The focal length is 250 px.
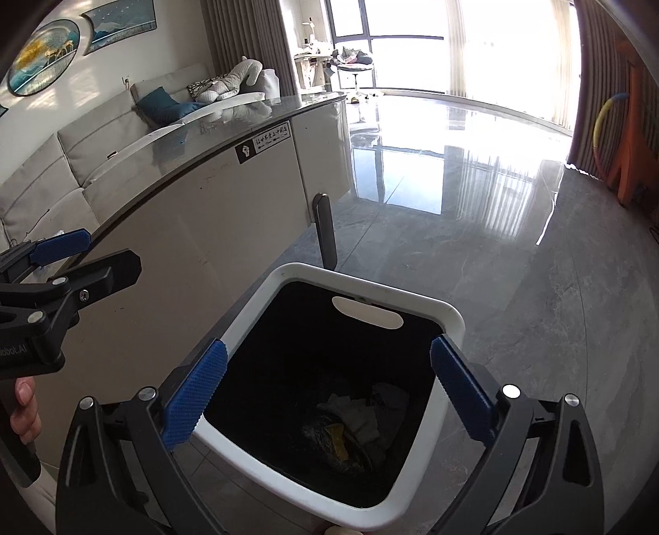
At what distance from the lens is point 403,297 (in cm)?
23.0

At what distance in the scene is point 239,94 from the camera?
5.080ft

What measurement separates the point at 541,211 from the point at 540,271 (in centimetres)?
40.4

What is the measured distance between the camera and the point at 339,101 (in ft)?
1.488

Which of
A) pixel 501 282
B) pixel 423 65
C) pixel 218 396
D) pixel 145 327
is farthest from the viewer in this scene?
pixel 423 65

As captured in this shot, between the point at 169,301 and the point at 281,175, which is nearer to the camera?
the point at 169,301

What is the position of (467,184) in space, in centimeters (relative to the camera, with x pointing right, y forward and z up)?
(59.1, 92.4, 36.8)

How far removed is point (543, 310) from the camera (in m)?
0.462

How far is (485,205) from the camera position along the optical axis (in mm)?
804

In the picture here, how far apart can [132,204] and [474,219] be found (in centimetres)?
89.8

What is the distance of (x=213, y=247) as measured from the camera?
0.338 meters

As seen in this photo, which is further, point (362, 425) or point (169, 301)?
point (362, 425)

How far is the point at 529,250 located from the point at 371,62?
3217 mm

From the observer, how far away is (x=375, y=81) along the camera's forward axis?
9.780 ft

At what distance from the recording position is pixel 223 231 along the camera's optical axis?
0.343m

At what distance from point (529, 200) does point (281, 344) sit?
3.688ft

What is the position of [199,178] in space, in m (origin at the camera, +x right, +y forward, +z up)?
(-0.165, 0.277, 0.118)

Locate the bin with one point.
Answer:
(412, 490)
